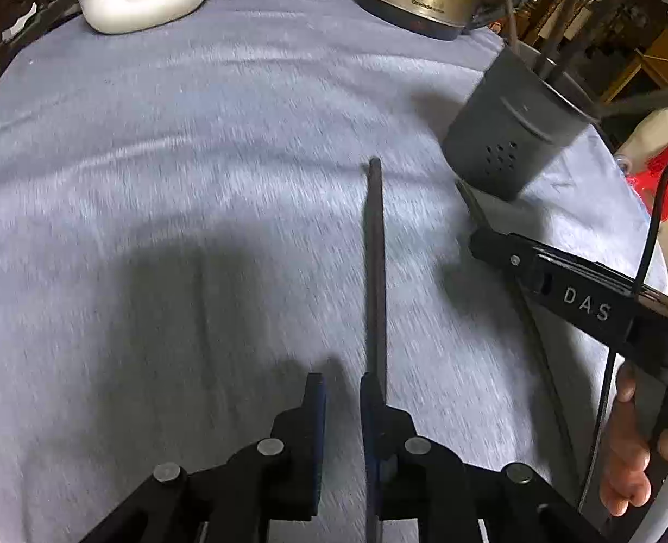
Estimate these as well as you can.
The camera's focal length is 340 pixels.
larger camera distance the spot at <397, 48> or the spot at <165, 150>: The spot at <397, 48>.
depth of the spot at <411, 302>: 17.2 cm.
distance from camera to the spot at <537, 310>: 19.3 cm.
straight-line distance the spot at <397, 48> to the spot at <537, 310>: 30.5 cm.
the spot at <272, 146> distance to camera: 19.7 cm.
further back: the spot at <277, 480> or the spot at <203, 235>: The spot at <203, 235>.
line length the spot at <277, 480> to the spot at <411, 302>: 12.2 cm.
